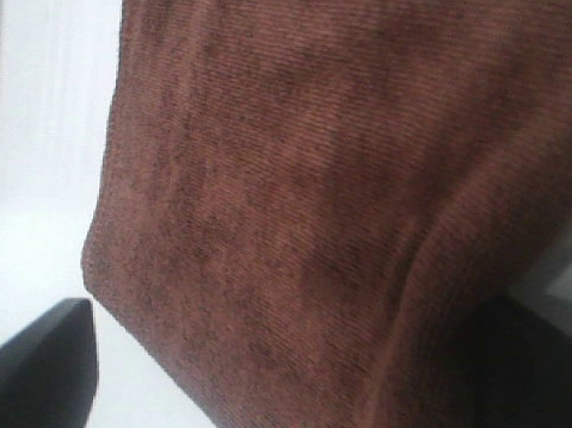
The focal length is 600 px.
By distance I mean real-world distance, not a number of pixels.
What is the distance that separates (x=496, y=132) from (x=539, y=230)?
19mm

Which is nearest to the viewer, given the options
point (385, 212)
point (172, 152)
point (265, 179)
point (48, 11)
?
point (385, 212)

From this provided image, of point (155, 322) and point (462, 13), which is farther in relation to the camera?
point (155, 322)

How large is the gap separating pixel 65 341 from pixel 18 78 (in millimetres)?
219

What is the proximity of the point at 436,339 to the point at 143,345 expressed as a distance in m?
0.123

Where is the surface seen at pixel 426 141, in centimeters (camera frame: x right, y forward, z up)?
(2.8, 11.8, 1.4)

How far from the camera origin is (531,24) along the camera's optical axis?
0.099m

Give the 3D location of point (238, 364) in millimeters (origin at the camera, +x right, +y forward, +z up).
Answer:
(-13, 171, -42)

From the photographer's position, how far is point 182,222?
186 mm

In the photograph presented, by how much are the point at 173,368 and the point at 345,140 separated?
0.334 ft

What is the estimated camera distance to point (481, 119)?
107 mm

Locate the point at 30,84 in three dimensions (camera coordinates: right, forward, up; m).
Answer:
(-0.118, 0.273, 0.060)

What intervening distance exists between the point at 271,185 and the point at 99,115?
104 mm

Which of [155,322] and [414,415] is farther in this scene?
[155,322]

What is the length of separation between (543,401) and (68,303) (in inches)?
3.26

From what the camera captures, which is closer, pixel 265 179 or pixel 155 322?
pixel 265 179

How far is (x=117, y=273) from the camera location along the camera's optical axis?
217mm

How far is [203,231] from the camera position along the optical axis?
0.585 ft

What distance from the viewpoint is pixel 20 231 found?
29.6 centimetres

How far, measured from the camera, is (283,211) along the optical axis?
153mm

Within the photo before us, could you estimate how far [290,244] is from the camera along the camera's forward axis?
0.501 ft

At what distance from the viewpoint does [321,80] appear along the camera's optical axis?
0.455 feet

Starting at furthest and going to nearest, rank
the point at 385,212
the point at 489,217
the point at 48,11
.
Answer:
the point at 48,11 > the point at 385,212 > the point at 489,217
